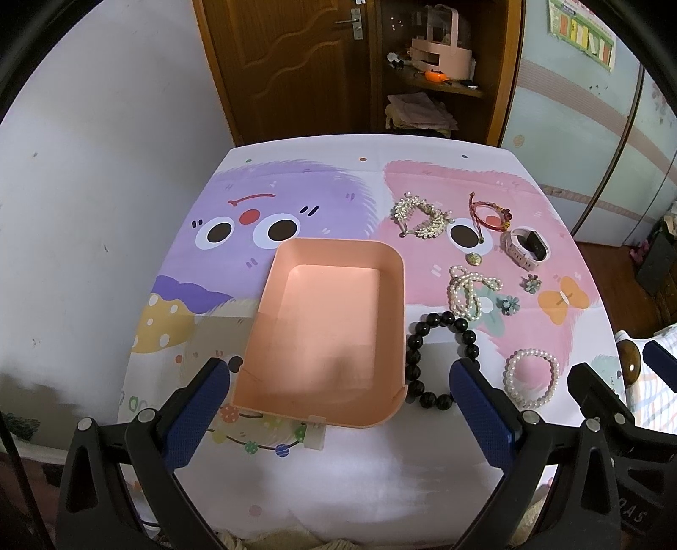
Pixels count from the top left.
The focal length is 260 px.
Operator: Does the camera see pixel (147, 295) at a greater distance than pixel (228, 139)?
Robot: Nope.
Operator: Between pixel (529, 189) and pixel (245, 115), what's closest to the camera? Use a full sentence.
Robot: The nearer to the camera, of pixel (529, 189) and pixel (245, 115), is pixel (529, 189).
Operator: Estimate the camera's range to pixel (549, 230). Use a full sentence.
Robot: From the viewpoint of this photo, pixel (549, 230) is 32 cm away.
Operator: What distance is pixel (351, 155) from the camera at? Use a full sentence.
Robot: The distance between the camera and pixel (351, 155) comes out to 44 cm.
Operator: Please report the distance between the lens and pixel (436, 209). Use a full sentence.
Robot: Relative to the camera, pixel (436, 209) sits at a depth of 35 cm.
